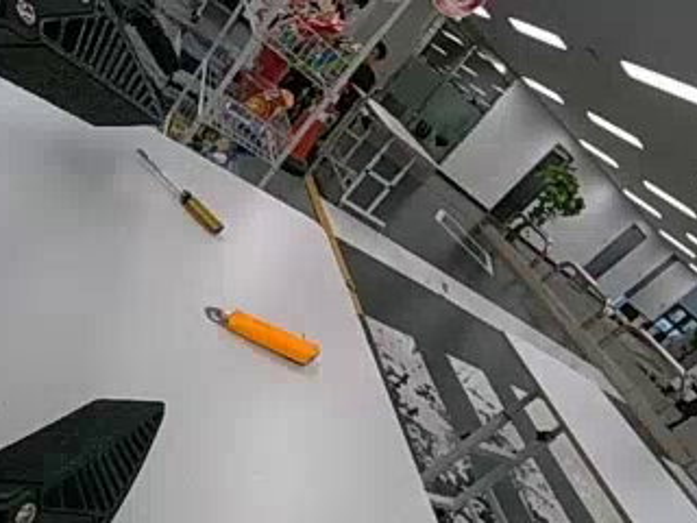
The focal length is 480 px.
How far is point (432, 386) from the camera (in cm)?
252.3
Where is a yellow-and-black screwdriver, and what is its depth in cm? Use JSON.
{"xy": [197, 210], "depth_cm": 67.4}
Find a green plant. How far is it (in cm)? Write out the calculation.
Pixel: (560, 201)
Edges: (544, 169), (558, 217)
Size in the image = √((558 − 544)² + (217 − 169)²) = 50 px
True size ≈ 80.4 cm
Depth = focal length × true size / size in the image = 480 × 80.4 / 50 = 771.8 cm
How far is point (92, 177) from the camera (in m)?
0.587
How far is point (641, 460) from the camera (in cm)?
129.0
